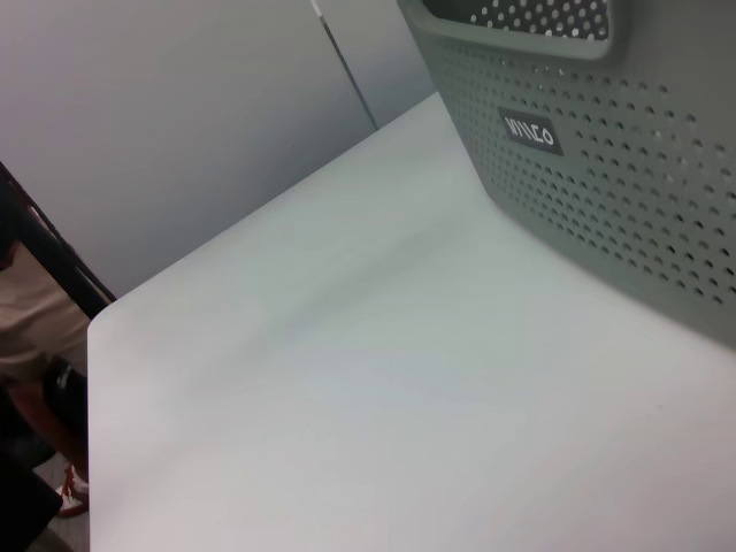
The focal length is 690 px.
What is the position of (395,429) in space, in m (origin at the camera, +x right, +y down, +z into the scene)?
(0.011, 0.085, 0.393)

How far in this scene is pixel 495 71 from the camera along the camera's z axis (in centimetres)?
35.9

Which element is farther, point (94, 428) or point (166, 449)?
point (94, 428)

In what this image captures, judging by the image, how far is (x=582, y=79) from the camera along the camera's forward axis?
0.951 feet

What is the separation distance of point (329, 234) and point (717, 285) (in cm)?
37.5

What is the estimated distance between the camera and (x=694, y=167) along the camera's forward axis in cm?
26.4

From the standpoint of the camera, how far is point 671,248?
1.027 feet

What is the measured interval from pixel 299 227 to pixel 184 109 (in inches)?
9.65

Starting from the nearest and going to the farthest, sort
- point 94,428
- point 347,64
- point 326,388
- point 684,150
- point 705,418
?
point 684,150, point 705,418, point 326,388, point 94,428, point 347,64

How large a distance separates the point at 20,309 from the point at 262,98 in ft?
2.699

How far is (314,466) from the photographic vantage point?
40.1cm

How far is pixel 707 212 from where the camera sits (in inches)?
10.74

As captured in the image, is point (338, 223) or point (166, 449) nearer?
point (166, 449)

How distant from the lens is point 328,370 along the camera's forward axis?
0.465 m

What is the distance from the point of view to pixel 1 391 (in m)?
1.471

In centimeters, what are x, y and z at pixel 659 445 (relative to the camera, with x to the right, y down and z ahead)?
(12.4, 7.3, 30.8)

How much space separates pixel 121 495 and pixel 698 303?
1.228ft

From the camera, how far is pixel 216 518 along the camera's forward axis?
16.01 inches

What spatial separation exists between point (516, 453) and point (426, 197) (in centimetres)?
29.3

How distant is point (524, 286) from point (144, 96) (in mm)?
536

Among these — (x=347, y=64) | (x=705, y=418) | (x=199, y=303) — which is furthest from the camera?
(x=347, y=64)

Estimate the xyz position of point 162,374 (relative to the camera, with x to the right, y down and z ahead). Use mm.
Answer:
(-173, 77, 569)

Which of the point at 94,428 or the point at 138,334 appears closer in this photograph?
the point at 94,428
